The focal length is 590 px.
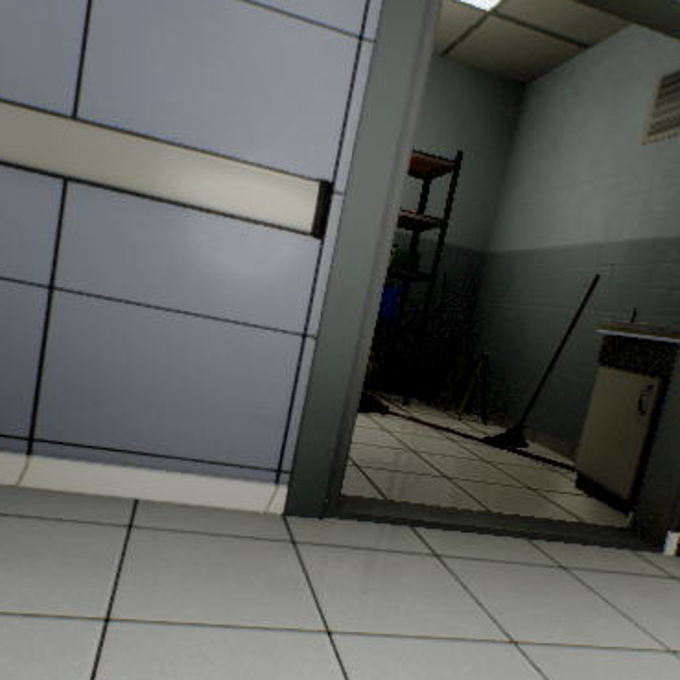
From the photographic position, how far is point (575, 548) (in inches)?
91.9

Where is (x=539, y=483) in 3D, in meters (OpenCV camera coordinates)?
(1.13, 0.83, 3.34)

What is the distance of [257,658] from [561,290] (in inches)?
170

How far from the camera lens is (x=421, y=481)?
287cm

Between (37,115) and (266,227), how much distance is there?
0.73 metres

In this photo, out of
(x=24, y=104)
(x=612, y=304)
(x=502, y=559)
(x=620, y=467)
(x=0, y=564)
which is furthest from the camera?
(x=612, y=304)

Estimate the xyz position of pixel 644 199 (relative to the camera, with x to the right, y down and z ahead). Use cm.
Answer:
(209, -95, 419)

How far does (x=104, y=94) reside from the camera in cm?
182

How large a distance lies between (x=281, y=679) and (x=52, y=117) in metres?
1.62

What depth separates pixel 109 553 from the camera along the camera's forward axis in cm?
152

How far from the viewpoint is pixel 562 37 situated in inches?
202

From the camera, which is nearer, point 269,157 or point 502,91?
point 269,157

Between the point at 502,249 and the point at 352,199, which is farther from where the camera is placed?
the point at 502,249

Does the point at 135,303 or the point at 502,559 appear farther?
the point at 502,559

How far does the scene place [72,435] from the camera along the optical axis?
1884 millimetres

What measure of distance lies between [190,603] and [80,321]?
3.18 feet

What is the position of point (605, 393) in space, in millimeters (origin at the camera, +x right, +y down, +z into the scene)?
(1460, 306, 3270)

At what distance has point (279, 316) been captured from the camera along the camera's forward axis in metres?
2.01

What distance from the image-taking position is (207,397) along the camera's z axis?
1978 mm

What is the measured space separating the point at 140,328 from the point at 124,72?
77cm

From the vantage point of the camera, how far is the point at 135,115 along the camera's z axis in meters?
1.85

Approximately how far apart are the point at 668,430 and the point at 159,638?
2.32 metres

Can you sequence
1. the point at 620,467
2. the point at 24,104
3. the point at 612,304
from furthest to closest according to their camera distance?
the point at 612,304
the point at 620,467
the point at 24,104
